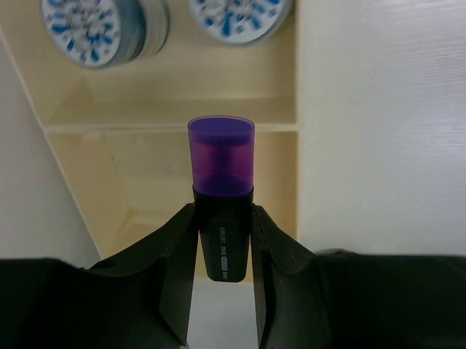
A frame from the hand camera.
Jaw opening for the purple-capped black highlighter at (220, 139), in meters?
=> The span of the purple-capped black highlighter at (220, 139) from edge to edge is 0.026 meters.
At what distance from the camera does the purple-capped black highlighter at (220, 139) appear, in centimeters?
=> The camera sees the purple-capped black highlighter at (220, 139) at a depth of 11.1 centimeters.
